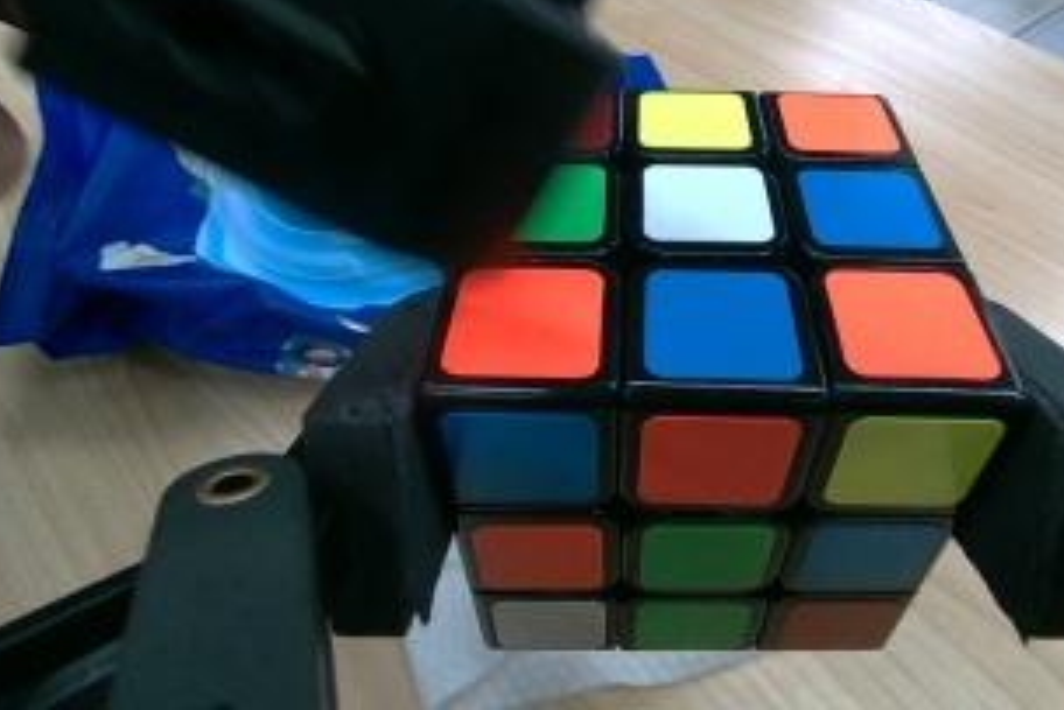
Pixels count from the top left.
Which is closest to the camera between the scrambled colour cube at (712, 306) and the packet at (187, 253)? the scrambled colour cube
